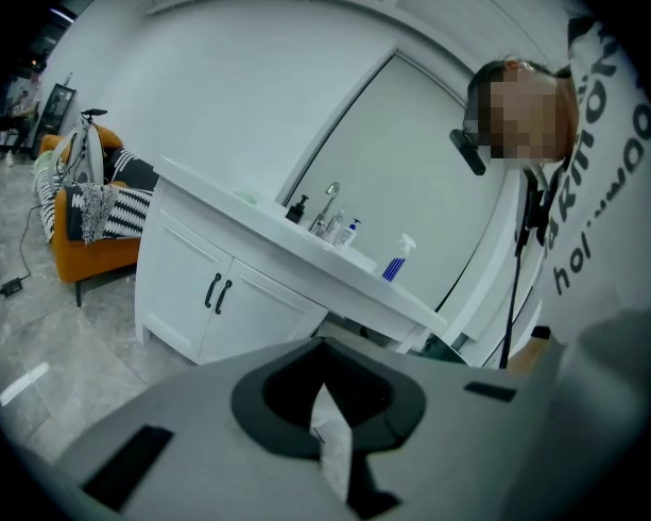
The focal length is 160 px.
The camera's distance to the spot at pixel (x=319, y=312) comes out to 43 cm.
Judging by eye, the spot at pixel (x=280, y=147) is 73 cm from the camera.
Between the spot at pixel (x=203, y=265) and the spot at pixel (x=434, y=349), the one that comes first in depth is the spot at pixel (x=203, y=265).
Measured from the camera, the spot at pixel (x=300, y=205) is 73 cm away.
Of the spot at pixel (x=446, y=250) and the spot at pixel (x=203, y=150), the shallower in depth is the spot at pixel (x=203, y=150).
